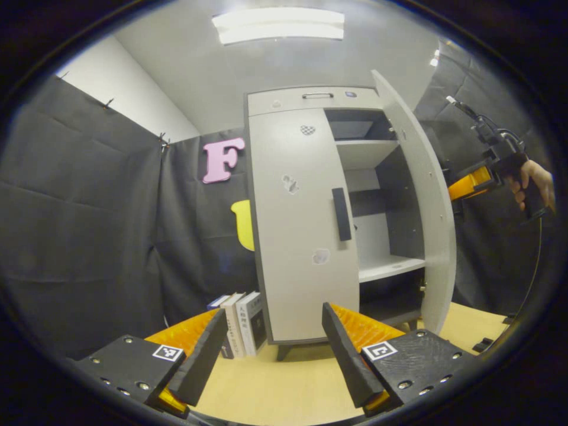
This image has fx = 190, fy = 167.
(1) Looking at this photo, would you say the spot at pixel (x=314, y=315) is nearer to the camera than the spot at pixel (x=234, y=332)? (Y/N)
Solution: Y
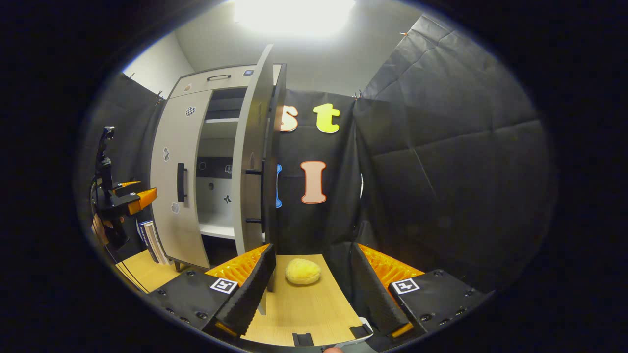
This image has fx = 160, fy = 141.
(2) Looking at this photo, would you say the spot at pixel (x=219, y=240) is nearer to the camera than the spot at pixel (x=193, y=246)? (Y/N)
Solution: N
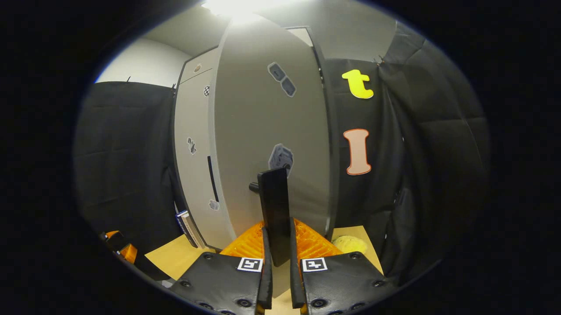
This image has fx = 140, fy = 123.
(3) Looking at this photo, would you say the spot at pixel (x=385, y=101) is nearer to the camera than the spot at pixel (x=381, y=229)? (Y/N)
Solution: Y
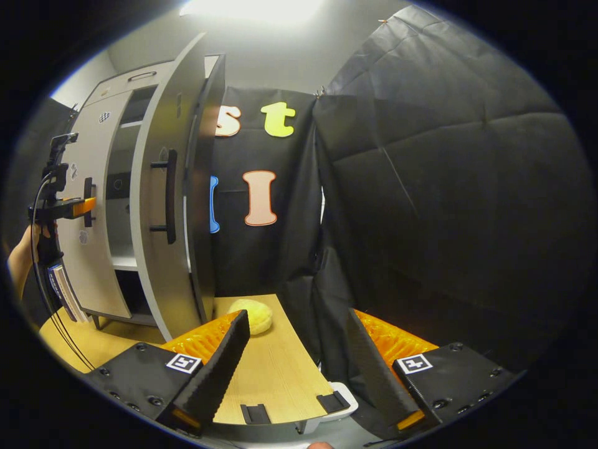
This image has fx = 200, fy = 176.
(4) Looking at this photo, would you say the spot at pixel (x=299, y=254) is nearer to the camera than the spot at pixel (x=152, y=295)? (Y/N)
Solution: N
